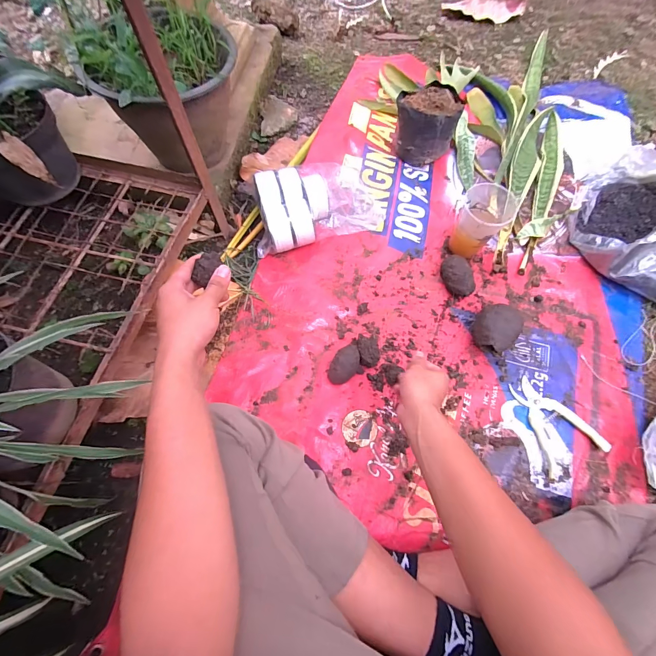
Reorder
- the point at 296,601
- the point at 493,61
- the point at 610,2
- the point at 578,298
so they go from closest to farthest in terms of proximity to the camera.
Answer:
the point at 296,601 < the point at 578,298 < the point at 493,61 < the point at 610,2

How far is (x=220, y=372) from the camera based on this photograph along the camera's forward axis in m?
0.611

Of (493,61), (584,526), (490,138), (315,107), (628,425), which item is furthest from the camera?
(493,61)

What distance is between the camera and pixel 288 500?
379 mm

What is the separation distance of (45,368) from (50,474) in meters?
0.131

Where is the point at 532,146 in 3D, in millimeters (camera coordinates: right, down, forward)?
(491, -435, 807)

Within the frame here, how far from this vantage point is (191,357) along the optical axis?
1.136ft

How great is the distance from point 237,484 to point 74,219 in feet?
2.292

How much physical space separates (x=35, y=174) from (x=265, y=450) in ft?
1.807

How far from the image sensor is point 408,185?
770 mm

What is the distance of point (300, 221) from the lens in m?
0.653

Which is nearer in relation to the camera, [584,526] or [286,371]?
[584,526]

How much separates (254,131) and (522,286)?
0.734 m

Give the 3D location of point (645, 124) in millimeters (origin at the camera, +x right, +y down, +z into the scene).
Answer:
(788, -504, 835)

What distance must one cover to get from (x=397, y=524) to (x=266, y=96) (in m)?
1.043

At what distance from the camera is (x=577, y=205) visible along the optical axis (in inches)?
28.37

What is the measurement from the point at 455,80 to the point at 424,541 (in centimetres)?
110.7

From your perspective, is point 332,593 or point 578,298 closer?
point 332,593

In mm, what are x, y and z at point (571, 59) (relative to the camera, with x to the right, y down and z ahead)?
(763, -844, 1057)

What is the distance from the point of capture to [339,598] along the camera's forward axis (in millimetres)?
382

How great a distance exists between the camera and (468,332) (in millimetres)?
628

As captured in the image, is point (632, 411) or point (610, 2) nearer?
point (632, 411)

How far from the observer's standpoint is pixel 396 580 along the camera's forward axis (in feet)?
1.336
